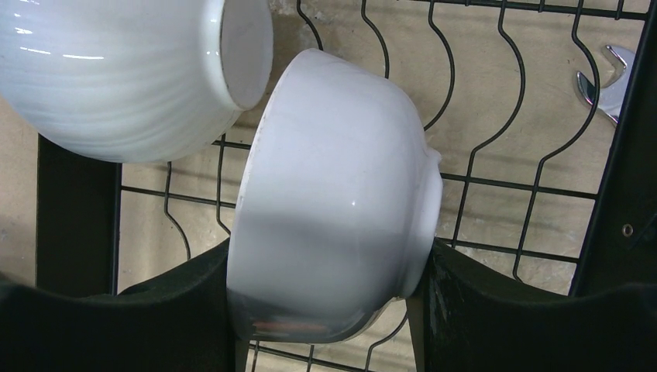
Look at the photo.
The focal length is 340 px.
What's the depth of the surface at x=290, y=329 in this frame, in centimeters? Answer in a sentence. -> The surface at x=290, y=329 appears at a camera distance of 9 centimeters.
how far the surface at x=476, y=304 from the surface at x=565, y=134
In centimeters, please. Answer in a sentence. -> The vector from the surface at x=476, y=304 to the surface at x=565, y=134 has a length of 17 centimeters.
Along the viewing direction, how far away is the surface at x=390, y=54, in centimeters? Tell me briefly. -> The surface at x=390, y=54 sits 20 centimeters from the camera.
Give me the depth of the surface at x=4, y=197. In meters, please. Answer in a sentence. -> From where the picture was taken, the surface at x=4, y=197 is about 0.26 meters away.
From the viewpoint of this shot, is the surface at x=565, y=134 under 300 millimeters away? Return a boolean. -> True
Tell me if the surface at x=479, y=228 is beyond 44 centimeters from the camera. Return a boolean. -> False
